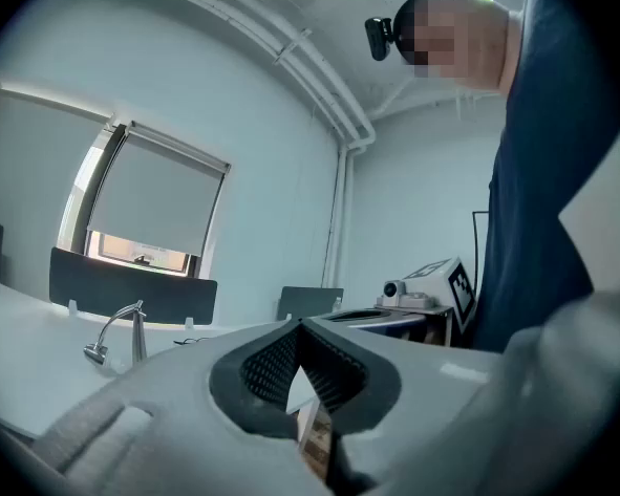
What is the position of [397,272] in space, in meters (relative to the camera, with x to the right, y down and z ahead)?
(0.844, 0.237, 1.430)

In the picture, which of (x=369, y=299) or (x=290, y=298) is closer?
(x=290, y=298)

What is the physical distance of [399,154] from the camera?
161.3 centimetres

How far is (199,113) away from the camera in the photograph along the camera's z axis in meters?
0.688

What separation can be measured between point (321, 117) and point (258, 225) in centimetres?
160.5

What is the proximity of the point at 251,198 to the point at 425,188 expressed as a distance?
5.505 ft

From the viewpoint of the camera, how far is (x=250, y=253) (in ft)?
3.205

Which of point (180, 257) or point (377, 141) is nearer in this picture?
point (180, 257)

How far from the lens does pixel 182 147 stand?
733 millimetres

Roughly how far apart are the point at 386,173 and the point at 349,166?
477 mm

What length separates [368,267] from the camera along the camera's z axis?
1.594 metres

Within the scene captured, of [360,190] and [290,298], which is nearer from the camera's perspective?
[290,298]

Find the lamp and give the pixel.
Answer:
(139, 338)

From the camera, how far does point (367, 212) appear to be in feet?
5.675

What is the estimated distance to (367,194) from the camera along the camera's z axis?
1.766 metres

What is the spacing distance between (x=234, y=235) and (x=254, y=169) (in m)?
0.492

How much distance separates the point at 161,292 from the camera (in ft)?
1.744

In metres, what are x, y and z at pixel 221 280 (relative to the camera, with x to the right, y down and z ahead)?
(-0.502, 0.190, 0.826)
